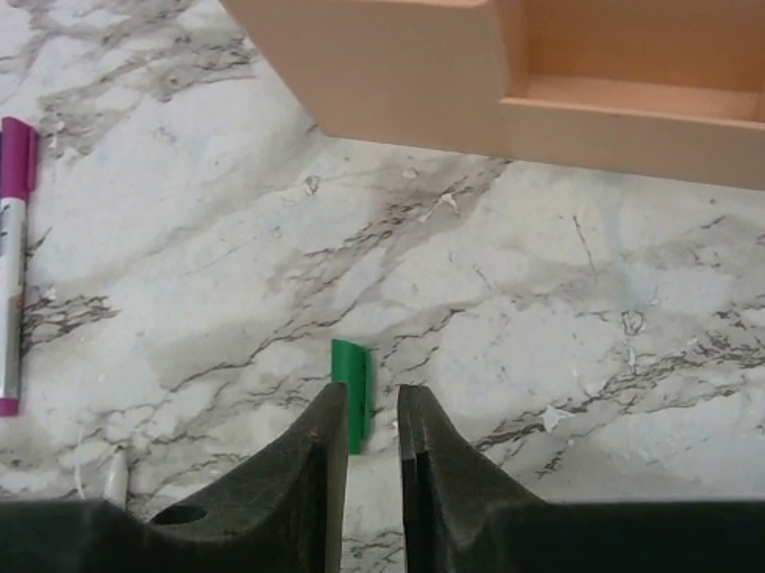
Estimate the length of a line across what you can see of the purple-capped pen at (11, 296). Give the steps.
Real size ≈ 13.9 cm
Edge pixels: (5, 416), (20, 122)
Apparent size = sqrt((20 - 5)^2 + (416 - 122)^2) = 294 px
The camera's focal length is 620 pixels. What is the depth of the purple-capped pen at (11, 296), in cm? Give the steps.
Distance from the camera = focal length * real size / apparent size = 620 * 13.9 / 294 = 29.3 cm
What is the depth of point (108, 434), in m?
0.255
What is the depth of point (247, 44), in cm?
27.5
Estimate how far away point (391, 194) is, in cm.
24.4
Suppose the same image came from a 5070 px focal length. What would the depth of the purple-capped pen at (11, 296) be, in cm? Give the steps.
Distance from the camera = focal length * real size / apparent size = 5070 * 13.9 / 294 = 239.7 cm
